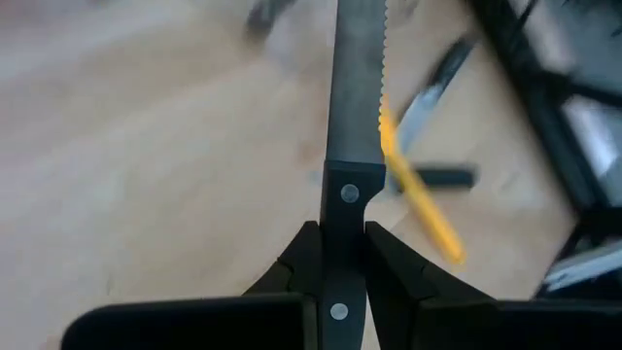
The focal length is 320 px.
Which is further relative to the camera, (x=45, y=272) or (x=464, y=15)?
(x=464, y=15)

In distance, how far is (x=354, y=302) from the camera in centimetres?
9.5

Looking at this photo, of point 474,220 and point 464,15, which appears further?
point 464,15

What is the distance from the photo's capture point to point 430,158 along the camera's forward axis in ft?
1.055

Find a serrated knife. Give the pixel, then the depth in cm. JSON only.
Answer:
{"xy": [355, 87], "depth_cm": 9.9}

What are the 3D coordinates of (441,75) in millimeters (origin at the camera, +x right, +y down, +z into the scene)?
(136, -109, 332)

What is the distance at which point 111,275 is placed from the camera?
0.191 metres

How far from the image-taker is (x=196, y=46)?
233 millimetres

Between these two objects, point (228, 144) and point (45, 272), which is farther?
point (228, 144)

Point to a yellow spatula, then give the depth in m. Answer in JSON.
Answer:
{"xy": [418, 190], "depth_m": 0.287}

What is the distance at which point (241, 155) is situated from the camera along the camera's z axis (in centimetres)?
23.7

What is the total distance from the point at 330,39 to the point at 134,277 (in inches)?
9.72

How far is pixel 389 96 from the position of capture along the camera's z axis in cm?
30.9

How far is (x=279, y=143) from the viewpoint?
0.824 feet

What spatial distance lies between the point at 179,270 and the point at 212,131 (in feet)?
0.325

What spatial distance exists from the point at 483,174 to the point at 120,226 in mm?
354

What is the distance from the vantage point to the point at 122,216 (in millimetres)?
198

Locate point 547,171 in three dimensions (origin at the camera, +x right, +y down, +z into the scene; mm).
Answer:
(311, -9, 413)

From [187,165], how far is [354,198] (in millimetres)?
160
